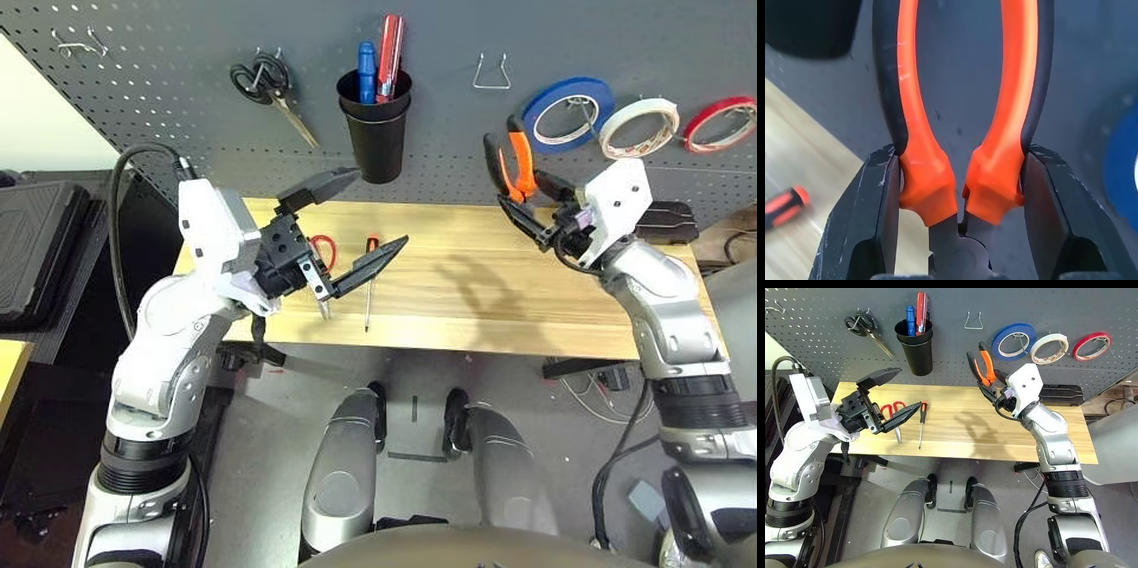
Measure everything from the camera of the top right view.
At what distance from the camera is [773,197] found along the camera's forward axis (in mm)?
364

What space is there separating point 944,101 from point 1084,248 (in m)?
0.23

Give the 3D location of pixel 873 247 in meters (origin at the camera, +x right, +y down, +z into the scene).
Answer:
(-0.018, 0.025, 0.079)

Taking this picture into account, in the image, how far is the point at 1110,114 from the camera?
8.47 inches

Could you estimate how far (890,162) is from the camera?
0.351 feet

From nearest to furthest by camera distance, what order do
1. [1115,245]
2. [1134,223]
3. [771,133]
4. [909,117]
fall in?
[1115,245], [909,117], [1134,223], [771,133]

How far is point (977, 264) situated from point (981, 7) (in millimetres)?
181

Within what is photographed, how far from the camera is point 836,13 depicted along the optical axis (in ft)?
0.68

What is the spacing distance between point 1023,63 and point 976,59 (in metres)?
0.16

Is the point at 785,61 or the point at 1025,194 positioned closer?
the point at 1025,194

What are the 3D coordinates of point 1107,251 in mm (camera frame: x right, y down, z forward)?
(35, 25, 77)

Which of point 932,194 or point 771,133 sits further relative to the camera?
point 771,133

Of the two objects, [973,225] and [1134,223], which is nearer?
[973,225]

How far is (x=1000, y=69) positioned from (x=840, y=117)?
24.0 cm

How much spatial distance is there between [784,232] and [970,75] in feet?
0.81

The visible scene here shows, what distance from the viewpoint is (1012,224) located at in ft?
1.00

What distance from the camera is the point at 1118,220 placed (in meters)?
0.24

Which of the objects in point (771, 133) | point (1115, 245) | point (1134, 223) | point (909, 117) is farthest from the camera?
point (771, 133)

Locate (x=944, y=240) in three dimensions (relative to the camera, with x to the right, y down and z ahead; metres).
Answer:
(-0.002, 0.036, 0.121)

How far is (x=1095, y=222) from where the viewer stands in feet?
0.28

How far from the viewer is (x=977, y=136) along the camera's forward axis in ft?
0.95

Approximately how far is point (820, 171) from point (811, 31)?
0.24m

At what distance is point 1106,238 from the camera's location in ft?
0.26
